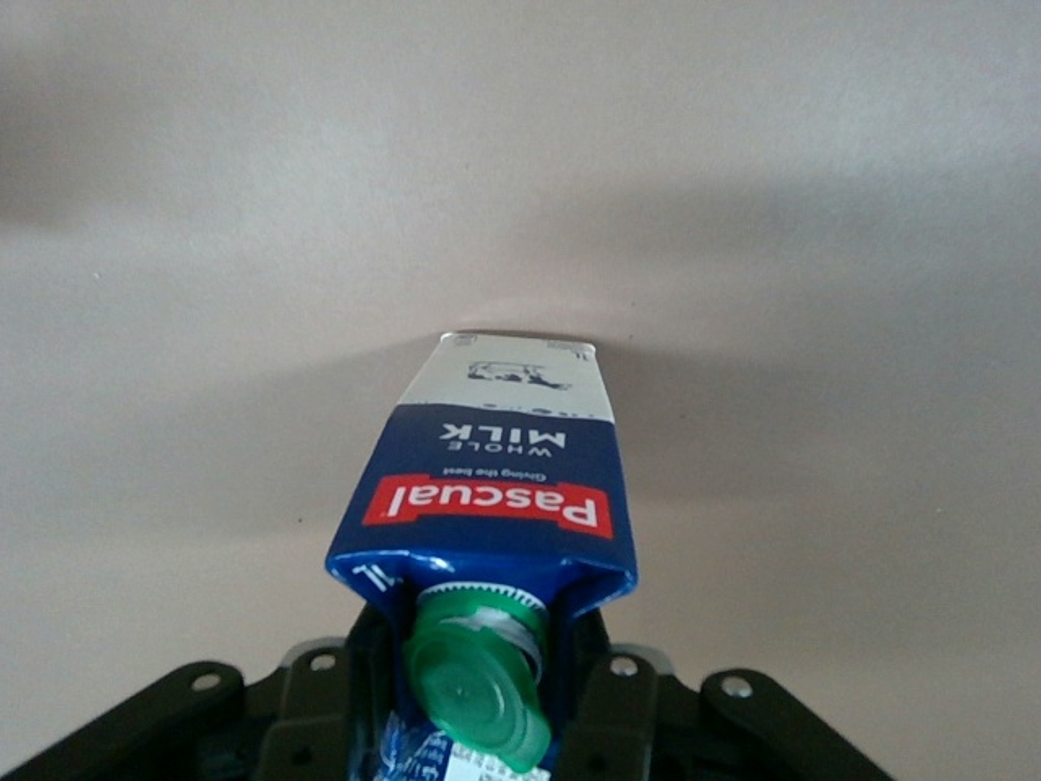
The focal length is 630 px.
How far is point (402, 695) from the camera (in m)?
0.139
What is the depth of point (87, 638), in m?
0.371
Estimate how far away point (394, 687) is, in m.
0.139
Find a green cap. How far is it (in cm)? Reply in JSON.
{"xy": [472, 676], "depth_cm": 12.7}
